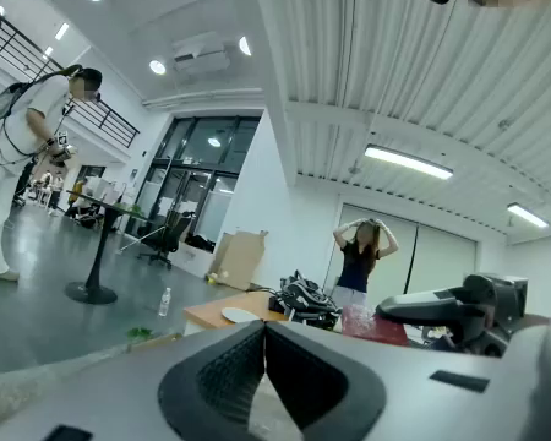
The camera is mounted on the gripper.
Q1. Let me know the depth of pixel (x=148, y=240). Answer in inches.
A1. 127 in.

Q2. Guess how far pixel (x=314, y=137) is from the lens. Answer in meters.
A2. 2.76 m.

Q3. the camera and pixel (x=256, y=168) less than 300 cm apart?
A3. No.

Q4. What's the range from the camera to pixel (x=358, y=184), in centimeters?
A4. 377 cm.

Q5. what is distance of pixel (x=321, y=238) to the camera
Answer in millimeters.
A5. 3742 mm.

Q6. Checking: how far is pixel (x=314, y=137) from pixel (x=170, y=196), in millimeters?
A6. 4364 mm.

